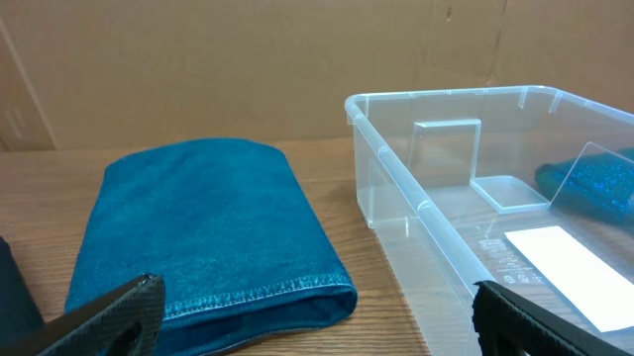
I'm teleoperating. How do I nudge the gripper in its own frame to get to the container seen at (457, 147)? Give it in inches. 7.2 right / 3.0 down / 12.9 forward
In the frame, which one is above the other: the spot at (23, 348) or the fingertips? The fingertips
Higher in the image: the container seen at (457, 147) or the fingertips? The container seen at (457, 147)
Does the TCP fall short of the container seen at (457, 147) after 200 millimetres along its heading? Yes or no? Yes
